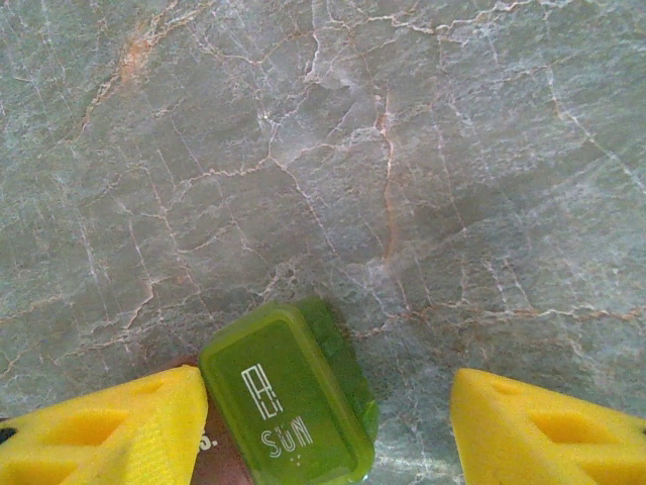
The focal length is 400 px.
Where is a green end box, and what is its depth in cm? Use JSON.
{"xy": [286, 381], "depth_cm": 9.1}
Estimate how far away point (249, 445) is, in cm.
9.4
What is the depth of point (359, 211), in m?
0.103
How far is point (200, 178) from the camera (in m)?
0.119
